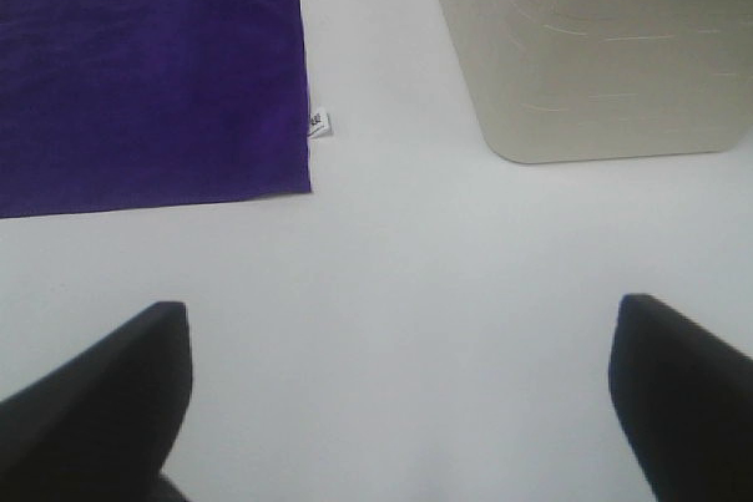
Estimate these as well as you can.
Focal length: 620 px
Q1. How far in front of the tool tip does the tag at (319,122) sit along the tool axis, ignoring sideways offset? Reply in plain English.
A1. Close to 362 mm.

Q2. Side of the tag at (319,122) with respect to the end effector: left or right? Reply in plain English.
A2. Left for the tag at (319,122).

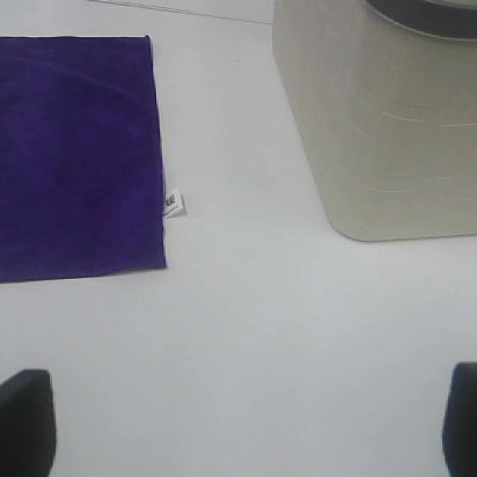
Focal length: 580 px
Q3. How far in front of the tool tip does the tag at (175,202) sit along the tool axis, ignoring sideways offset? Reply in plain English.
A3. Close to 362 mm.

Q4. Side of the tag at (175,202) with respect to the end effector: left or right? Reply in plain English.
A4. Left for the tag at (175,202).

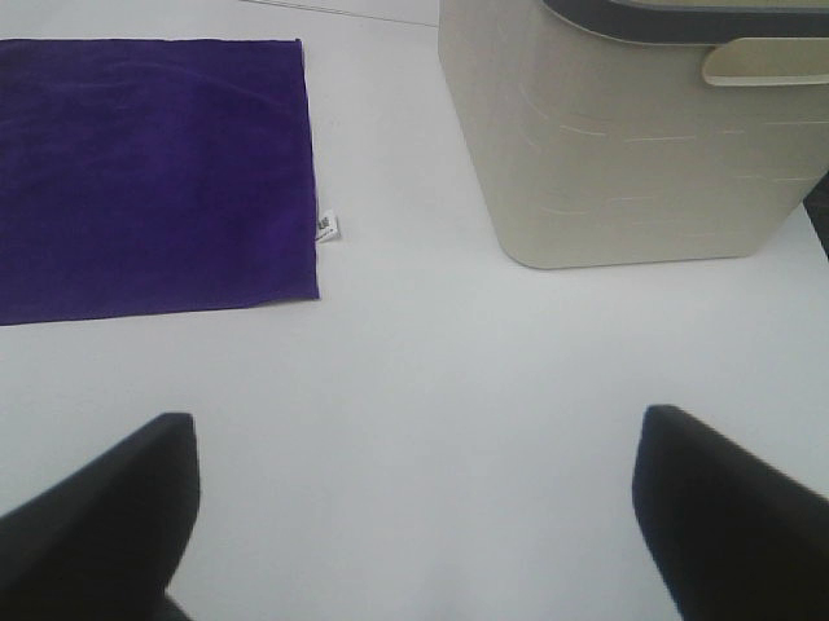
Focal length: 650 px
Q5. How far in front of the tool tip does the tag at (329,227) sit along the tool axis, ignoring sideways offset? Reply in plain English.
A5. Close to 359 mm.

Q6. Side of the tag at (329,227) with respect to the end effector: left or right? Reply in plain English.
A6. Left for the tag at (329,227).

